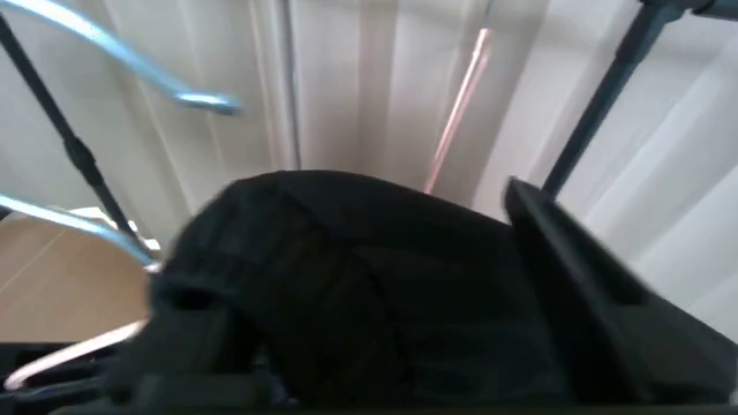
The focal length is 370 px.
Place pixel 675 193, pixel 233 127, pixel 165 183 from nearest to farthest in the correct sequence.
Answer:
pixel 675 193, pixel 233 127, pixel 165 183

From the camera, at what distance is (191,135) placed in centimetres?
93.8

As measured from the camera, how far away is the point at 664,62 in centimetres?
54.5

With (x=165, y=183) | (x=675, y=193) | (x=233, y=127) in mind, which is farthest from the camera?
(x=165, y=183)

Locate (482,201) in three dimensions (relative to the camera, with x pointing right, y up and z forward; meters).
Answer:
(0.260, 0.017, 0.836)

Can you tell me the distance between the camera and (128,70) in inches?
33.44

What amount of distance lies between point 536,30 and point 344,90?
35.1 cm

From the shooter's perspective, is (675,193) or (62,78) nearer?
(675,193)

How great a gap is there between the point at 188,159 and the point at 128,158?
0.818 feet

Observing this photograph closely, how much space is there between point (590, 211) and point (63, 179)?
1679 mm

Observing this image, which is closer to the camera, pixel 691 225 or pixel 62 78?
pixel 691 225

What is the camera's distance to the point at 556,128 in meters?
0.681

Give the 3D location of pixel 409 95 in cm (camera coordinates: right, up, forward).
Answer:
(8.2, 21.5, 70.7)

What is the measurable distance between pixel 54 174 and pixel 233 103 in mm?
993

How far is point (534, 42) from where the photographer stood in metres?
0.575

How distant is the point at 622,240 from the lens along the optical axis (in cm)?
82.7

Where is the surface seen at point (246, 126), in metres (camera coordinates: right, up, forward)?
(-0.280, 0.192, 0.870)

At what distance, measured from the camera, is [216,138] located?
913mm

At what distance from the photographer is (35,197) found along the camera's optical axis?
152.5 cm

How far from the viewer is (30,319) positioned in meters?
1.269

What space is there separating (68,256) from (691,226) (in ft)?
6.437

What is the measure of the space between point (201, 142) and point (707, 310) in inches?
51.93

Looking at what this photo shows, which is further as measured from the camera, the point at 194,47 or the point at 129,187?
the point at 129,187
